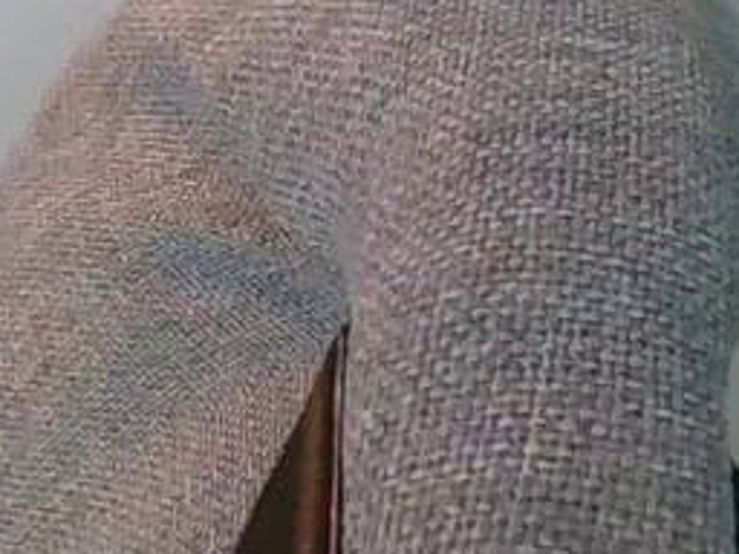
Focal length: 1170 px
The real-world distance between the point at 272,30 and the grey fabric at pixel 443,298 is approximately 5.4 cm.
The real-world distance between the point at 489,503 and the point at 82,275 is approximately 8.3 cm.
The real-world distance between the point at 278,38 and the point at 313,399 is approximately 4.7 cm.
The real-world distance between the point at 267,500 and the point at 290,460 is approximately 0.3 cm.
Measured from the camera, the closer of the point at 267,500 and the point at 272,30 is the point at 267,500.
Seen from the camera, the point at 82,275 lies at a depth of 13.9 cm.
